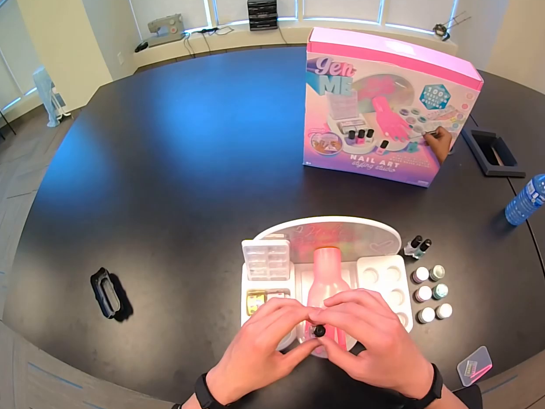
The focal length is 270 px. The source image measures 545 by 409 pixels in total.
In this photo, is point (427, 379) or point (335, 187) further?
point (335, 187)

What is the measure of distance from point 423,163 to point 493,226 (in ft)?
0.881

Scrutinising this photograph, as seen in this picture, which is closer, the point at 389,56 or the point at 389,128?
the point at 389,56

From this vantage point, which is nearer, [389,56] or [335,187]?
[389,56]

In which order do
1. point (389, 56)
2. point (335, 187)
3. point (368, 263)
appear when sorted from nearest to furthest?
point (389, 56) → point (368, 263) → point (335, 187)

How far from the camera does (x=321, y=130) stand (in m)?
0.524

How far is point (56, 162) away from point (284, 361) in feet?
9.477

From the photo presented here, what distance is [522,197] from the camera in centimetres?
44.7

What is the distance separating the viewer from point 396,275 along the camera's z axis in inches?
16.65

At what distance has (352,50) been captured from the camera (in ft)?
1.198

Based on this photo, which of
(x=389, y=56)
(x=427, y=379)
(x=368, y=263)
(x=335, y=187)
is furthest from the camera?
(x=335, y=187)

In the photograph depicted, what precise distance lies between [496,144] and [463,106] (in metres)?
0.538

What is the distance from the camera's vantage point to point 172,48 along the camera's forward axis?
2.167 metres

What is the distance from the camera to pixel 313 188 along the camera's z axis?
2.021 ft

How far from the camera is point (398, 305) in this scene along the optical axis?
15.62 inches

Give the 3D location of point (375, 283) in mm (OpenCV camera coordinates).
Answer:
(175, 135, 424)

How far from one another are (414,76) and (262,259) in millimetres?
394

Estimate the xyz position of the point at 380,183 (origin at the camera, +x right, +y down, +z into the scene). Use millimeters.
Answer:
(252, -50, 591)

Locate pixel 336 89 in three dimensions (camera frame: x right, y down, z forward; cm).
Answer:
(10.9, -20.2, 43.1)

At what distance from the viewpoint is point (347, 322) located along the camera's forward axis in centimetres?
23.7

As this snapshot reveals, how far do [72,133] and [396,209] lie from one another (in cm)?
275.5

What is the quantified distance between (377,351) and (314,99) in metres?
0.417

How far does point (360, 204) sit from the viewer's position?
0.581 meters
